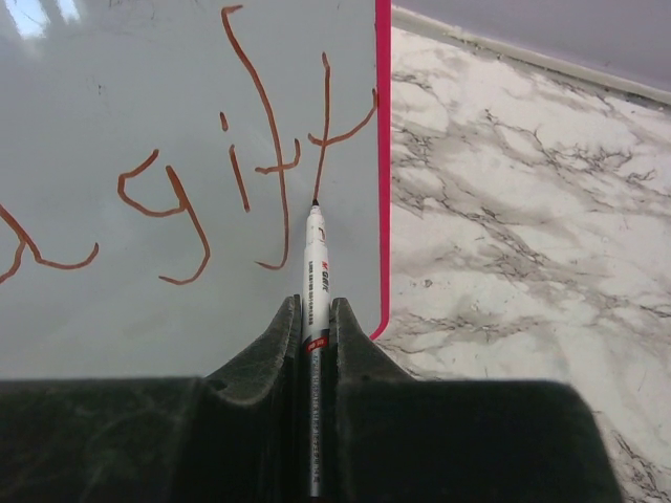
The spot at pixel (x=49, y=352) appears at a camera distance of 8.0 inches.
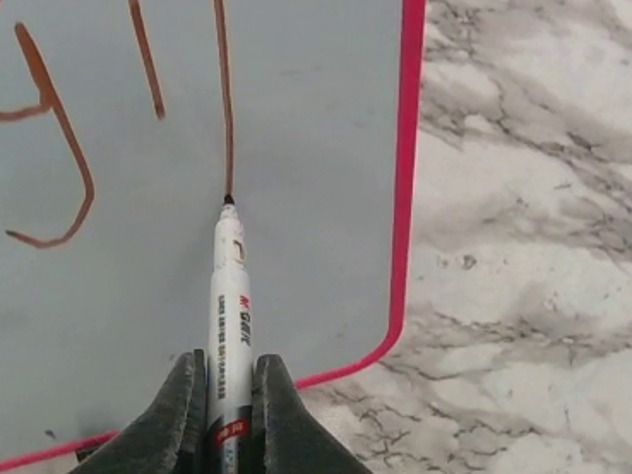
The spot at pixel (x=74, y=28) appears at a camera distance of 5.6 inches.
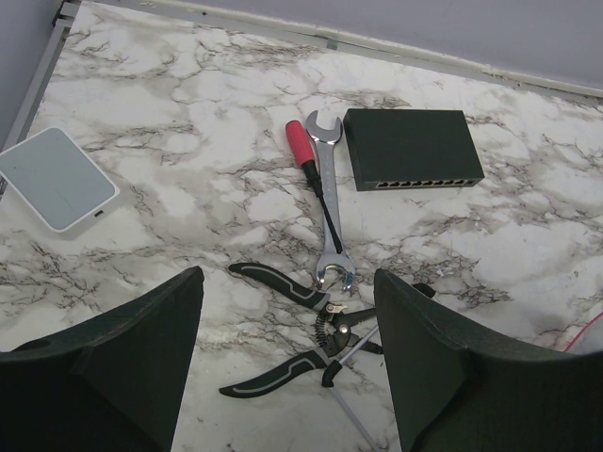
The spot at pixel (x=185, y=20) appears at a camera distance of 19.2 inches.
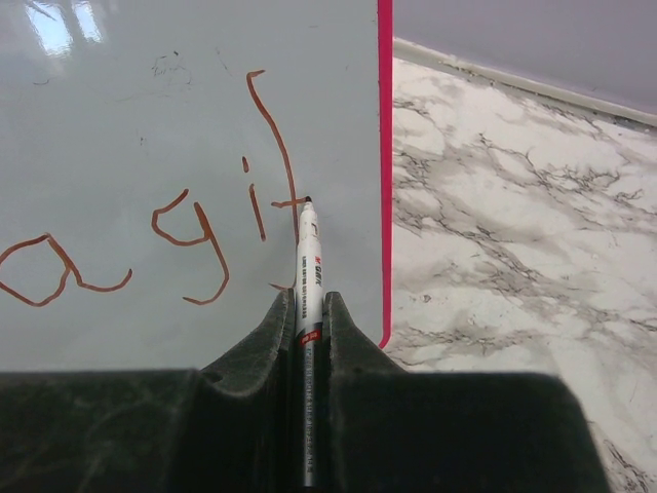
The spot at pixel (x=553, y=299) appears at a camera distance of 13.9 inches.
